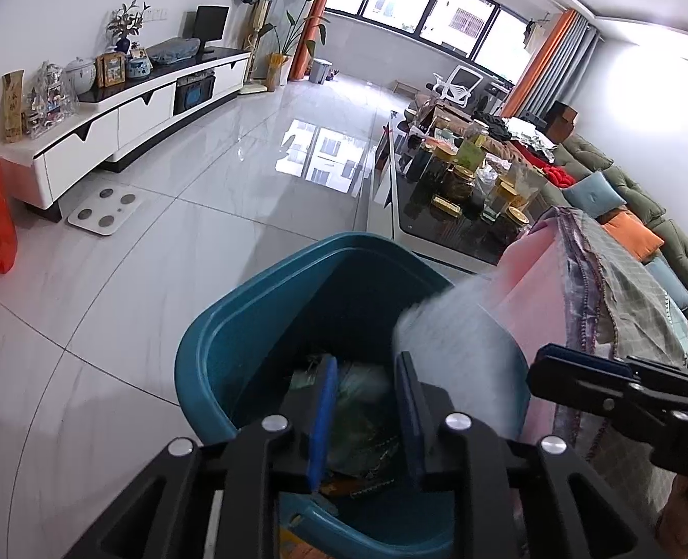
The point at [613, 128] — depth? Answer in m. Answer: 1.87m.
The point at [579, 149] — depth? Answer in m. Answer: 2.05m.
The point at [541, 54] — depth? Answer in m. Answer: 2.26m.
The point at [368, 307] — depth? Answer in m. Answer: 0.26m.
The point at [587, 398] — depth? Answer in m. Answer: 0.09m.
The point at [612, 189] — depth? Answer in m. Answer: 1.52m.
In this picture, how far from the camera is the point at [153, 274]? Answer in m. Answer: 0.90m.
